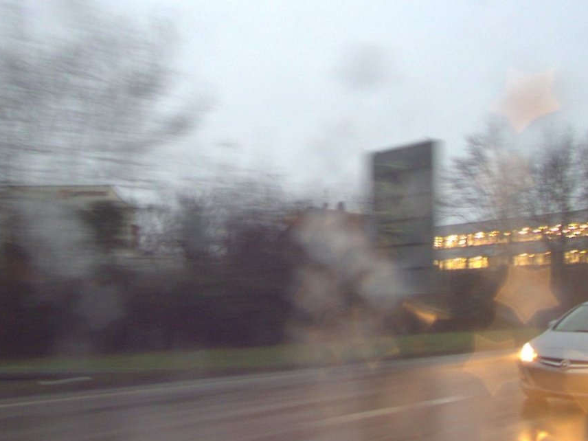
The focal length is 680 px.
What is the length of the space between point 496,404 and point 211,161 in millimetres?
14016

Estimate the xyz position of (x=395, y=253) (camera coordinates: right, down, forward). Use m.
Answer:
(2.96, 0.98, 20.81)

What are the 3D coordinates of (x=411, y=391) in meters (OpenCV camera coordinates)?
(1.76, 2.48, 10.34)

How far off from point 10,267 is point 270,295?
8976mm

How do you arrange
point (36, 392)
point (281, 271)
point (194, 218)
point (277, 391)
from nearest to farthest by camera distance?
point (36, 392), point (277, 391), point (281, 271), point (194, 218)

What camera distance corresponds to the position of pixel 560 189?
44.6 meters

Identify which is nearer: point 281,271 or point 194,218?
point 281,271

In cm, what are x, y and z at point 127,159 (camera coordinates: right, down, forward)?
(-411, -145, 1663)

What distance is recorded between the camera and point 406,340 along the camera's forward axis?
822 inches

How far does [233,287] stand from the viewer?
19.1 meters

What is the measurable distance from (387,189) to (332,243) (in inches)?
157

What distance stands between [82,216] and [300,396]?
332 inches

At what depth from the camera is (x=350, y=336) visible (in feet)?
71.1

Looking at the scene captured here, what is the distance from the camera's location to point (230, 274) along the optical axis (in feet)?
61.0

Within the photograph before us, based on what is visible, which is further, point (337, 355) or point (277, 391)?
point (337, 355)

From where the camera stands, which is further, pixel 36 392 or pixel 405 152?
pixel 405 152

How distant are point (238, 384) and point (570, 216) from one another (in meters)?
37.9

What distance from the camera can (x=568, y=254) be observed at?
1571 inches

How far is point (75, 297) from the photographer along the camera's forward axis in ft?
48.6

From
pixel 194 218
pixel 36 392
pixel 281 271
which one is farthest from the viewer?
pixel 194 218

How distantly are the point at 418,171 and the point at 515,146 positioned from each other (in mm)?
21125

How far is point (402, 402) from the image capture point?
9255 millimetres

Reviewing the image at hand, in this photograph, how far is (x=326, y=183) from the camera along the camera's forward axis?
91.0 feet
